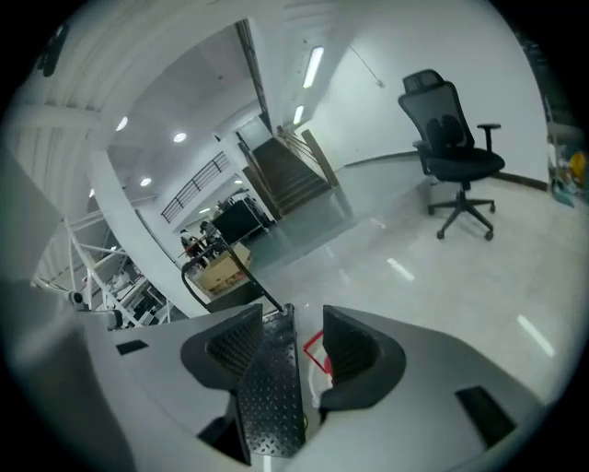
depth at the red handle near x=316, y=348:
73.9 centimeters
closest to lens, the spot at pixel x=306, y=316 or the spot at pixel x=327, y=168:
the spot at pixel x=306, y=316
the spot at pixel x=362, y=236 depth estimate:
113.8 centimeters
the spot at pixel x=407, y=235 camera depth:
100.3 centimeters
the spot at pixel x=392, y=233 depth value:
110.8 centimeters
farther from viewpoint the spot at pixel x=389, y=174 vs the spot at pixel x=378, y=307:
the spot at pixel x=389, y=174
